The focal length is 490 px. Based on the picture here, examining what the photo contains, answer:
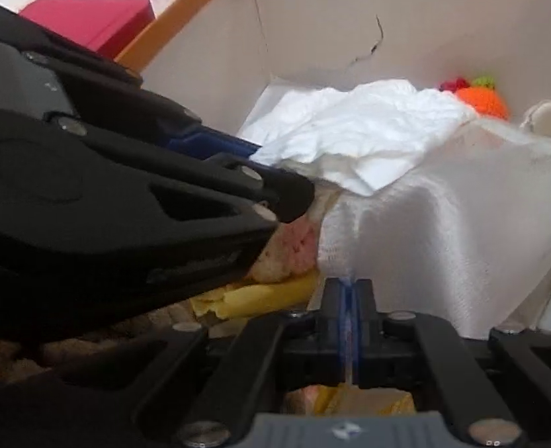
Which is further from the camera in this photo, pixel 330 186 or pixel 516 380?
pixel 330 186

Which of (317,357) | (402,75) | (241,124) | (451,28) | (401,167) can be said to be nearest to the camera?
(317,357)

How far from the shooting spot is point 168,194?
106 mm

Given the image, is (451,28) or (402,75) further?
(402,75)

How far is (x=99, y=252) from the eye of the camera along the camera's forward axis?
77 millimetres

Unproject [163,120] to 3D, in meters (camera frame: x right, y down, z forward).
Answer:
(-0.038, -0.033, 0.159)

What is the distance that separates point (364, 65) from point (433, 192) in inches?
7.55

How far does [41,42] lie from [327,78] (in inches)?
8.79

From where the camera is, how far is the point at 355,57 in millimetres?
307

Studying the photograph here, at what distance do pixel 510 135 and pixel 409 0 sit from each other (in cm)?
13.5

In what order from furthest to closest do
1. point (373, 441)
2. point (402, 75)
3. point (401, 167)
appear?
point (402, 75) > point (401, 167) > point (373, 441)

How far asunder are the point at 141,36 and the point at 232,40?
0.087 m

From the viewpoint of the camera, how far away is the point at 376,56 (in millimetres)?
299

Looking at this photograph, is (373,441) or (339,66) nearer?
(373,441)

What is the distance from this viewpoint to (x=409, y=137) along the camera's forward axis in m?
0.157

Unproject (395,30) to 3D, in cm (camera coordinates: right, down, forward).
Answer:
(7.0, -11.7, 27.6)

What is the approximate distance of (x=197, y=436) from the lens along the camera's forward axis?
0.059m

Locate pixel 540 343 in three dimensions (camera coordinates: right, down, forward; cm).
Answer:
(4.6, 2.2, 7.6)

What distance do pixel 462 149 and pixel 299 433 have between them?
0.124 meters

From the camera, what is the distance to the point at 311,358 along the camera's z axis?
3.62 inches

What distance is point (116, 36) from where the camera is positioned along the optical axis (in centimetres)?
22.5

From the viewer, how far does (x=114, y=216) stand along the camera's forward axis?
0.281 feet

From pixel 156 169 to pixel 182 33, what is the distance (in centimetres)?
16.3
